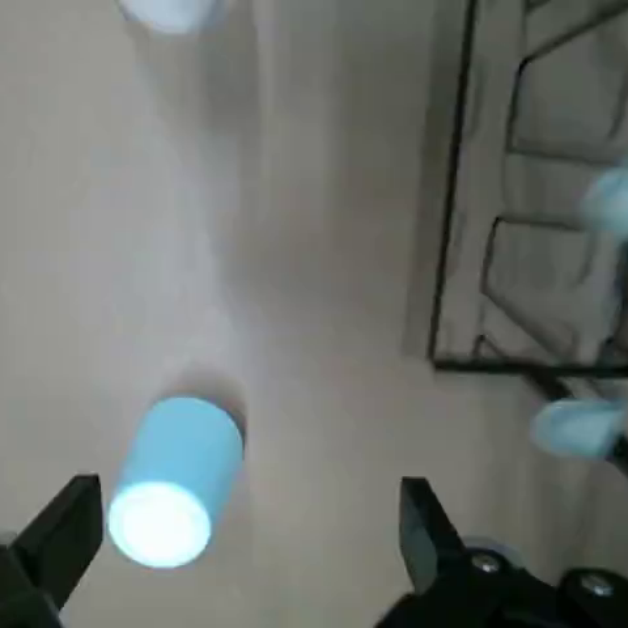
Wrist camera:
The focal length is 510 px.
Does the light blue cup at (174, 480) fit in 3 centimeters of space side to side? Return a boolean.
false
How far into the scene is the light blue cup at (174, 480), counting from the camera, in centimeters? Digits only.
27.3
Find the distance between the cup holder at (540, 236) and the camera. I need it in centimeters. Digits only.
30.0
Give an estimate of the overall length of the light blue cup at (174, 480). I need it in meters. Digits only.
0.105
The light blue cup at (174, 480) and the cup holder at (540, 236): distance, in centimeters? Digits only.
25.3
